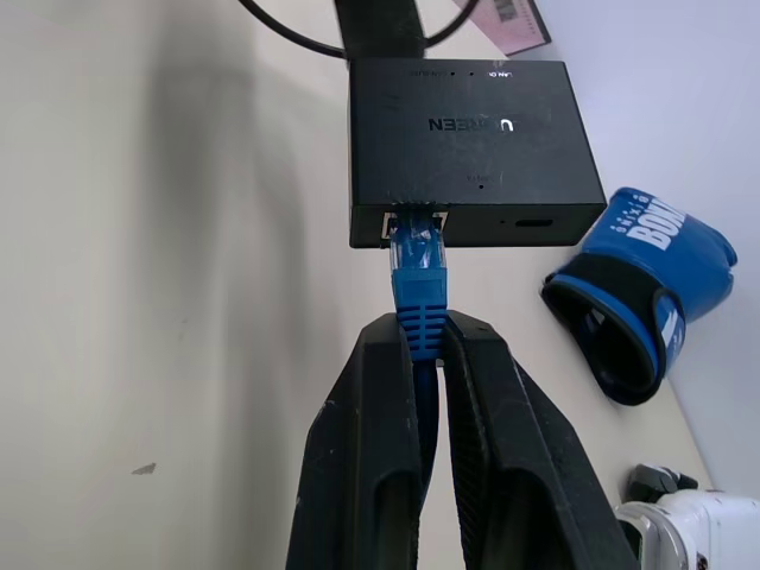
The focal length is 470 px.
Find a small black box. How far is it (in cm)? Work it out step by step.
Position in the image: (479, 143)
Edge pixels: (352, 153), (591, 151)
Span in pixels = √((591 - 352)² + (153 - 151)²) = 239 px
Real span ≈ 5.7 cm
Depth = focal length · real span / span in pixels = 470 · 5.7 / 239 = 11.2 cm
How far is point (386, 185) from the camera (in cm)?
10.2
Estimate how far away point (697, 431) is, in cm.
55.1
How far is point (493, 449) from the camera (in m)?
0.061
